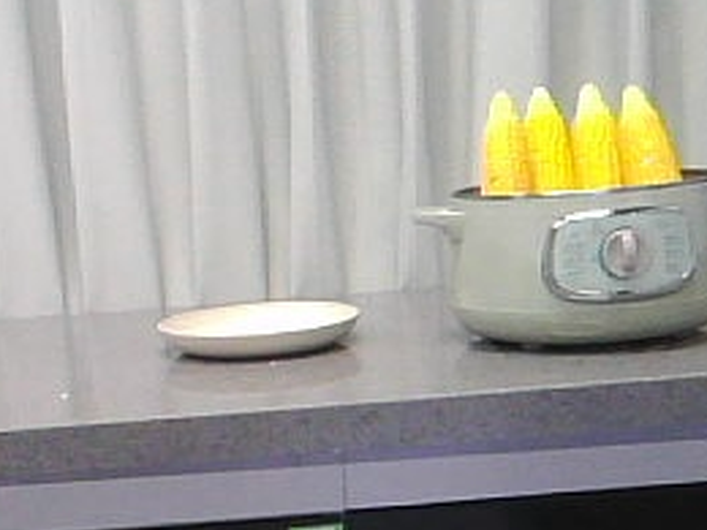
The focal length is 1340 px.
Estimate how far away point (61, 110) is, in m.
1.65
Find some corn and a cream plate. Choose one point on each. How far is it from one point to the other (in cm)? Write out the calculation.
Corn: at (643, 137), depth: about 121.3 cm
Cream plate: at (281, 327), depth: about 130.7 cm
Offset across the image: about 35.8 cm
Depth offset = 130.7 - 121.3 = 9.4 cm
Total distance = sqrt(offset across the image^2 + depth offset^2) = sqrt(35.8^2 + 9.4^2) = 37.0 cm
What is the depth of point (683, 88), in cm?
158.9
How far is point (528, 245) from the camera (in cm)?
115.2
